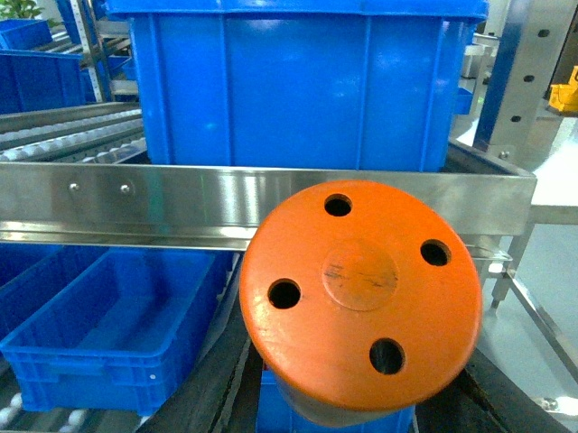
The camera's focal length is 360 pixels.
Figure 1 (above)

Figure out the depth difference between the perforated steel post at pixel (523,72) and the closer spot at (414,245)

363 mm

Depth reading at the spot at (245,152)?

375 mm

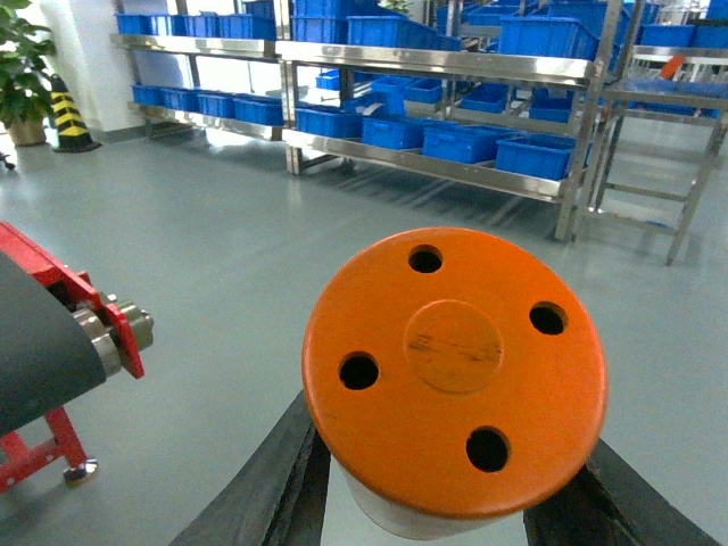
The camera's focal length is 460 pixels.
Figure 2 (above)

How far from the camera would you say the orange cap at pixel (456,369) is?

65 mm

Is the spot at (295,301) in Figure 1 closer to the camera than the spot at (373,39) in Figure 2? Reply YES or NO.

YES

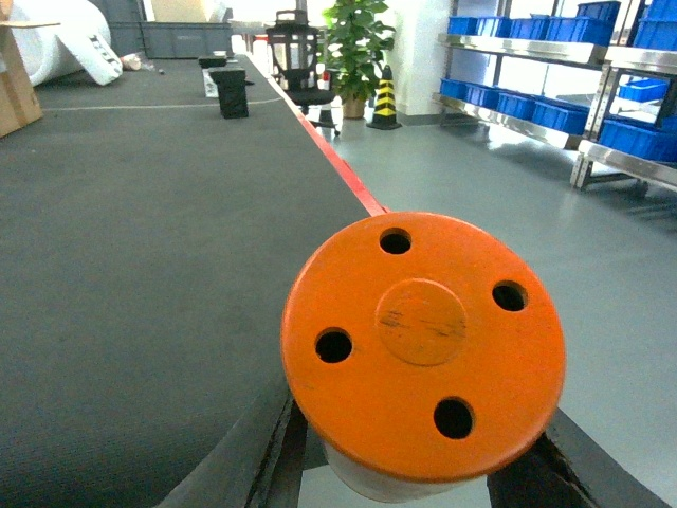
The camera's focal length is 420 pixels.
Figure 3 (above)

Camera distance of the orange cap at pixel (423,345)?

65 mm

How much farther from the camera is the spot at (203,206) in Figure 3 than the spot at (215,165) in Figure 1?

340 mm

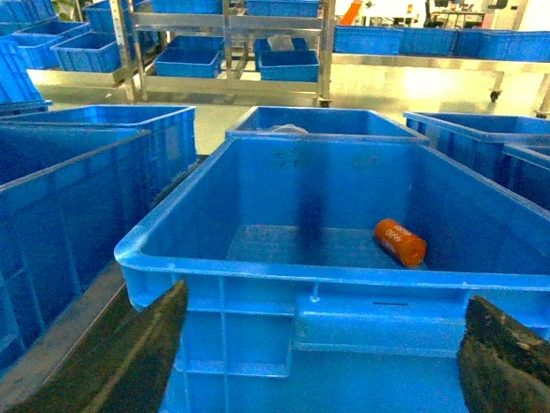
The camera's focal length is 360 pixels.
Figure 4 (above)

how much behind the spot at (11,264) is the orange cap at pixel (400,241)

189 mm

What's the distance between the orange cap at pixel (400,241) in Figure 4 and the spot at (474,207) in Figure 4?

132 mm

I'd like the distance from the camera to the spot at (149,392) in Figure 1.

703 mm

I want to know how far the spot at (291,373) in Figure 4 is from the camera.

212 mm

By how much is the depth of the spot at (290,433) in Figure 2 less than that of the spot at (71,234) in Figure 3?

549 mm

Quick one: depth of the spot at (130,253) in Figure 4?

203 mm

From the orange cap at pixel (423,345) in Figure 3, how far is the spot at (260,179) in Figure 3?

818 mm

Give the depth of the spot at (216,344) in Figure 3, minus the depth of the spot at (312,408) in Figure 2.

356 mm

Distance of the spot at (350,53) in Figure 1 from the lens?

332 mm

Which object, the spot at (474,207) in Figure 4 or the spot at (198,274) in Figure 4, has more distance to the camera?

the spot at (474,207) in Figure 4

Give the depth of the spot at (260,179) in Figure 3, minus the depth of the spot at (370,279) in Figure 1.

779 mm

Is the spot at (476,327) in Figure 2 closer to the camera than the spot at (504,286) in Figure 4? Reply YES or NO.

YES

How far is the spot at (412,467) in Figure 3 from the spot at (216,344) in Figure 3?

387 mm

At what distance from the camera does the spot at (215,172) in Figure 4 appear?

424 mm

